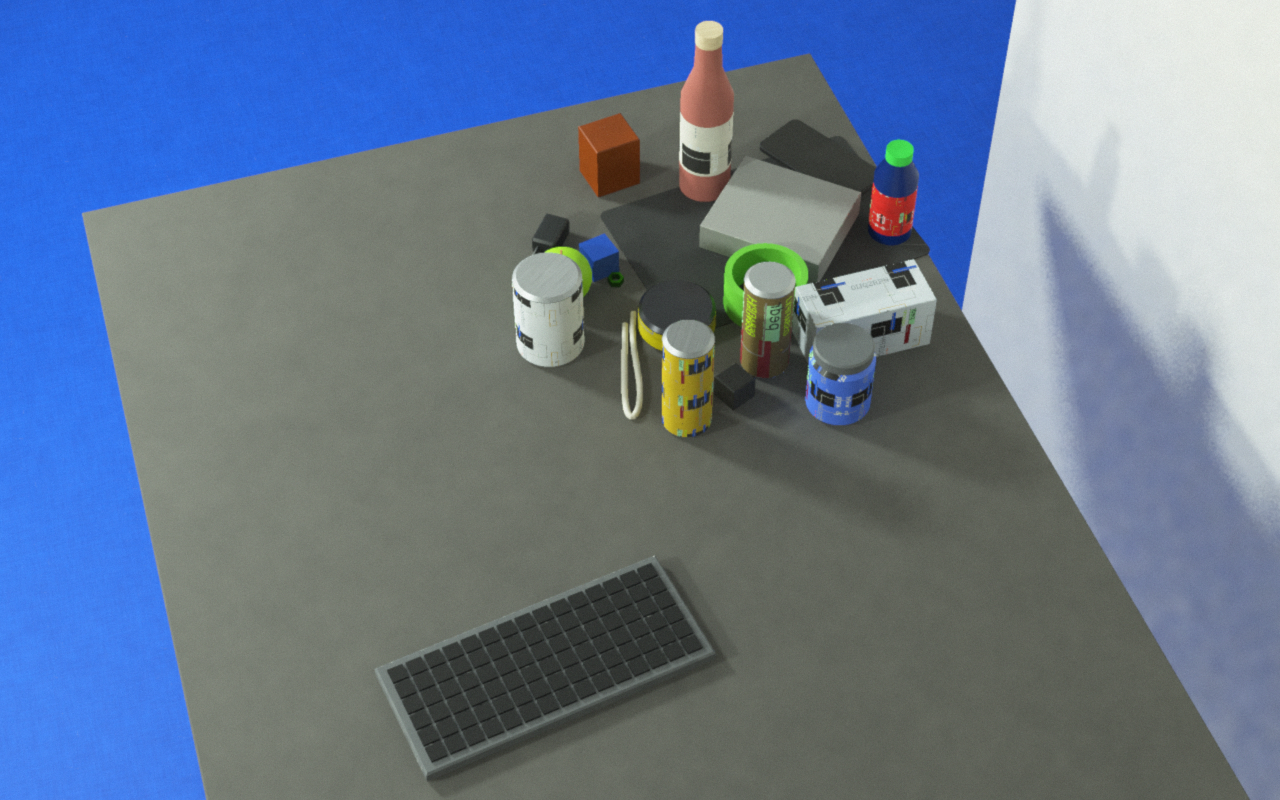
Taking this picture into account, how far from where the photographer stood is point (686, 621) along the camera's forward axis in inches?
76.93

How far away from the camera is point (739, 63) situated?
3.849m

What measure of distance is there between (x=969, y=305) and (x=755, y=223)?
0.813m

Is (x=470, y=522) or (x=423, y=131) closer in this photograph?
(x=470, y=522)

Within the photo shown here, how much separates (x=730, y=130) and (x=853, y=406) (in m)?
0.383

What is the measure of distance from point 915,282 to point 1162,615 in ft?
2.350

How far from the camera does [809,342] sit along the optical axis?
216.7 centimetres

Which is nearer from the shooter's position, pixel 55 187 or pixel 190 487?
pixel 190 487

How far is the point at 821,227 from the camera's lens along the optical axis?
227.5 cm

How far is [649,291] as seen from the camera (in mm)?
2212

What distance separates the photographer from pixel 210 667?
6.369ft

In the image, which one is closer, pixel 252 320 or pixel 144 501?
pixel 144 501

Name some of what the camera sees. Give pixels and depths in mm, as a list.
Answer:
- keyboard (542, 666): 1921 mm

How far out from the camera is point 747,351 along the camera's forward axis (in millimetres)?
2154

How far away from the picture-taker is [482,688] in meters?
1.909

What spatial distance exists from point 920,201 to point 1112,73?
47.93 inches

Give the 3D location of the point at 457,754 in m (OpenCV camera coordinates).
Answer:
(-0.169, 0.328, 1.863)

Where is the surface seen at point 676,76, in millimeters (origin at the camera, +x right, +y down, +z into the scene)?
(69, -615, 3825)
